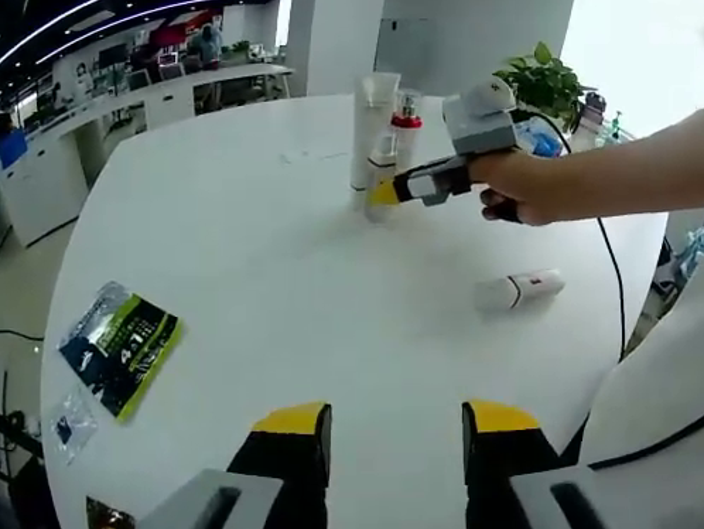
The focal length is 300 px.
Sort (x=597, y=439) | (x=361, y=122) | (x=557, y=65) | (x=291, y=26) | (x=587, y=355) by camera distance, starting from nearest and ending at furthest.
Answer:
(x=597, y=439) < (x=587, y=355) < (x=361, y=122) < (x=557, y=65) < (x=291, y=26)

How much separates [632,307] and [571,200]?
0.249 m

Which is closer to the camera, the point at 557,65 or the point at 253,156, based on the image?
the point at 253,156

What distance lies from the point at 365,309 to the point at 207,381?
159 mm

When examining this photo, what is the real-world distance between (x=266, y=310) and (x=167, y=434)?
14.9 cm

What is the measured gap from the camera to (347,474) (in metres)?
0.168

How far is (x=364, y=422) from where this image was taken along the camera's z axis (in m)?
0.199

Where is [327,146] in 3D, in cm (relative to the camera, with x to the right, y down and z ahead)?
(-5.6, -24.4, 58.8)

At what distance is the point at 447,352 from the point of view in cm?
24.5

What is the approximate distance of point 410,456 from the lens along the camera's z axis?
17.8cm

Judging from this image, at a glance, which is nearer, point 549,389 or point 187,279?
point 549,389

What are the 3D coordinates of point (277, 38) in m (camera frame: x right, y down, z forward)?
(-1.538, -4.132, 4.261)

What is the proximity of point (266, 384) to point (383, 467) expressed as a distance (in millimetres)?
110

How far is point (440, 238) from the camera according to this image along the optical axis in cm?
37.0

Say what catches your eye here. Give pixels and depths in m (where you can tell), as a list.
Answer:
- potted plant (549, 79): 0.698 m
- small clear packet (68, 426)
- cable (619, 280)
- round white table (252, 292): 0.289 m

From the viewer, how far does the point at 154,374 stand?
0.689 feet

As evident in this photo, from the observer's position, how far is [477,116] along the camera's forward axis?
0.782ft

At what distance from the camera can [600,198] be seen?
191mm
